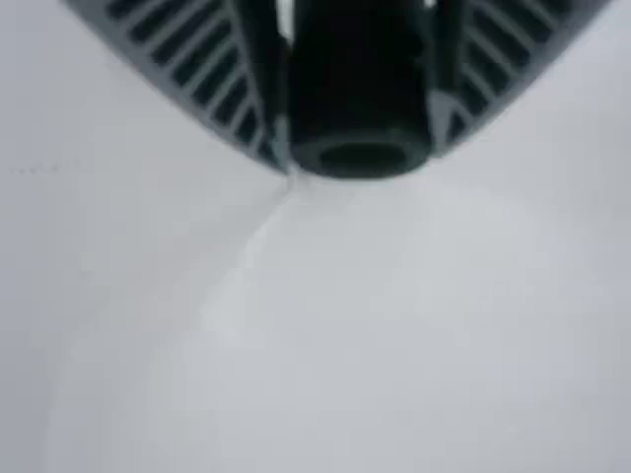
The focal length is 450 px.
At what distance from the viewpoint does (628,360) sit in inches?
8.97

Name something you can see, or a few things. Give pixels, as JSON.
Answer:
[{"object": "black sleeve", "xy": [360, 89]}]
